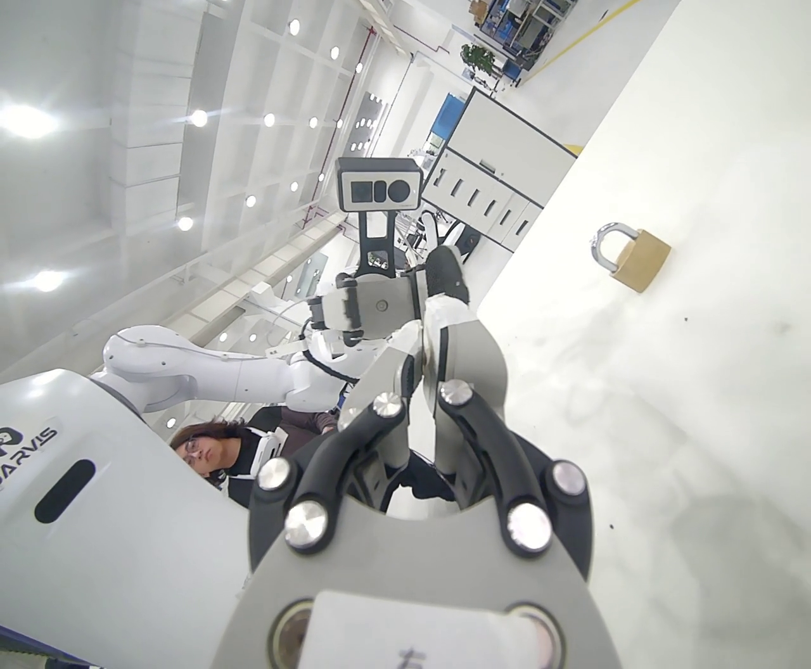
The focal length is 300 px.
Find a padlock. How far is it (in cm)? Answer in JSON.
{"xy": [643, 256], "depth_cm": 24.7}
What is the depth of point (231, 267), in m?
4.90
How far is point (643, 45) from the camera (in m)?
2.10
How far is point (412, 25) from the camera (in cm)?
523.3
